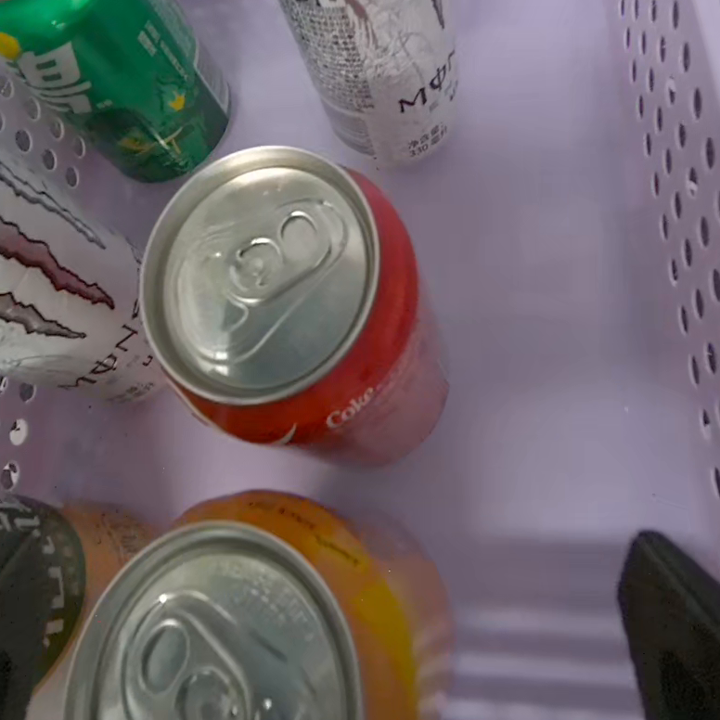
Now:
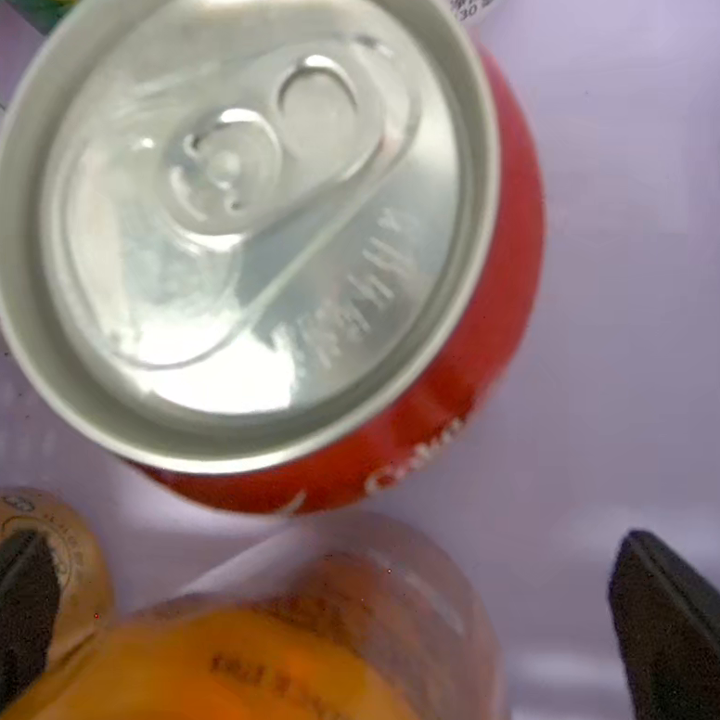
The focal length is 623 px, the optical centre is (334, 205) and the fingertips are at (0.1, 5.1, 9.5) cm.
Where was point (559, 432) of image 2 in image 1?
[487, 446]
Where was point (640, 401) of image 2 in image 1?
[544, 422]
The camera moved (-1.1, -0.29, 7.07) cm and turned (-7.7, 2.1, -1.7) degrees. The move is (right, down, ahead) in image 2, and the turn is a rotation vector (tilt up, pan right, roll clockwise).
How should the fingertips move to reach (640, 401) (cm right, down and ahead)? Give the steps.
Same point in image 1: (544, 422)
Lens distortion: small
With the camera's turn undone = (544, 422) rotated by (7.7, -2.1, 1.7) degrees = (507, 335)
Shift in x = 507 - 640 = -133 px
Pixels from centre = 507 - 334 = 173 px
Depth = (focal length · move right - pixels from centre · move ahead) / shift = (623 · (-1.1) - 173 · 7.07) / (-133) = (-685.3 - 1223.11) / (-133) = -1908.41 / (-133) = 14.3 cm
Right of the camera ≈ 7.1 cm
Down from the camera ≈ 4.2 cm
From the fingertips = (right, down, depth) - fingertips = (7.1, 4.2, 14.3) - (0.1, 5.1, 9.5) = (7.0, -0.9, 4.8) cm
Between the fingers? no
